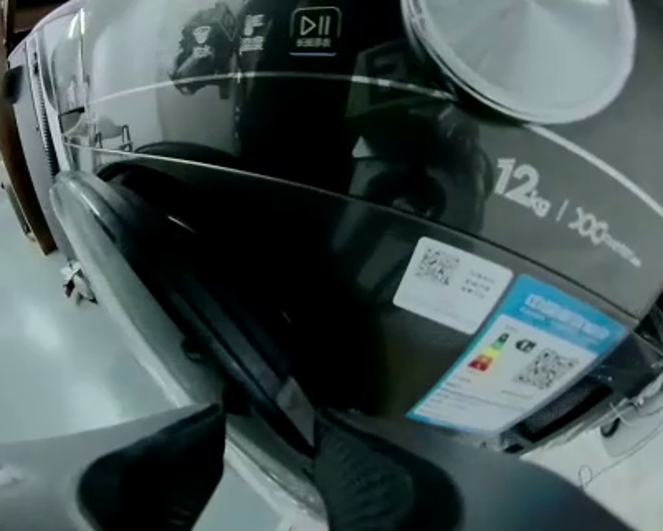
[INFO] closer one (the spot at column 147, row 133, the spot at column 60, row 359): spot at column 147, row 133
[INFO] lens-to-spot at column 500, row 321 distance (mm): 98
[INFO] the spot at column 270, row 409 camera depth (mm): 90
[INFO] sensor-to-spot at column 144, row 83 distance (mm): 101
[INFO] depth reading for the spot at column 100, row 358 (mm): 616
